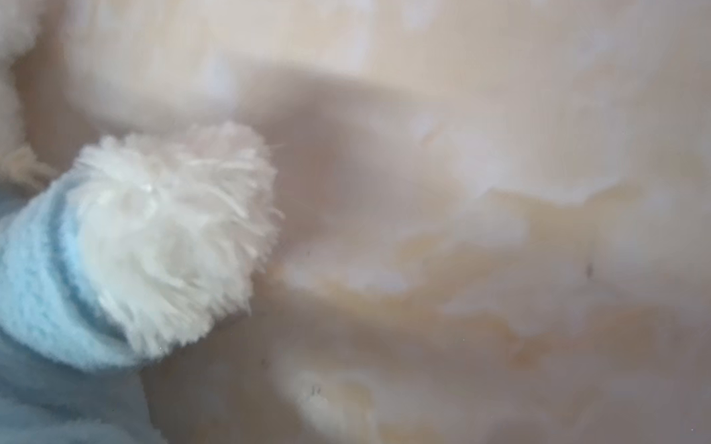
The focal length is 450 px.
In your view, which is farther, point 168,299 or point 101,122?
point 101,122

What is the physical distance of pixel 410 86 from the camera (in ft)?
0.39

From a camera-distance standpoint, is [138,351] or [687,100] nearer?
[138,351]

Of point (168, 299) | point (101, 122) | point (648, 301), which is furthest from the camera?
point (101, 122)

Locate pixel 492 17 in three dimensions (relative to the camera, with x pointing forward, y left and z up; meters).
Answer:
(0.115, -0.031, 0.045)

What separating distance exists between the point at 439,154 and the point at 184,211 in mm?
64

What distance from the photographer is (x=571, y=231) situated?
0.356 ft

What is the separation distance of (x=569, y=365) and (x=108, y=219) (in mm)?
100

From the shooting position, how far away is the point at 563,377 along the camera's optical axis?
0.11 meters

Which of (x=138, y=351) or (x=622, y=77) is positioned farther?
(x=622, y=77)

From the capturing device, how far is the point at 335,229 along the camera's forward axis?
11.9 centimetres

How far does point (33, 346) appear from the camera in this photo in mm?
83

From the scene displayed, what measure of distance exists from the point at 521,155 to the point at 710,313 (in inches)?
1.79

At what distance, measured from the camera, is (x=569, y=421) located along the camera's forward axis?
106 millimetres

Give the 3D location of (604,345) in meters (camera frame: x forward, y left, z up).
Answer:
(0.106, -0.051, -0.025)

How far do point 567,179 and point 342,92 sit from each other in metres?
0.06

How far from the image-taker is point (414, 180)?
11.6cm

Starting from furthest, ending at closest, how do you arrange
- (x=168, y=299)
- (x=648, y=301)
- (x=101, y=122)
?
(x=101, y=122) → (x=648, y=301) → (x=168, y=299)

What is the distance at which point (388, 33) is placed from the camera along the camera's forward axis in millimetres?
120

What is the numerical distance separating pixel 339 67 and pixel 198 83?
4.3 centimetres

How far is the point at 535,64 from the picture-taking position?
0.369 feet

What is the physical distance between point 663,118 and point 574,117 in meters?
0.02

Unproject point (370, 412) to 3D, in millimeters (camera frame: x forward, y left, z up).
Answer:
(114, -3, -45)
